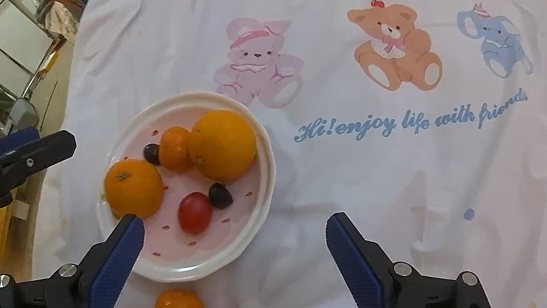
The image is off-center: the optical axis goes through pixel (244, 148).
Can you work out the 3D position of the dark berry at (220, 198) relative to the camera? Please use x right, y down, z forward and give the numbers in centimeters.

(-1.3, 4.7, 23.4)

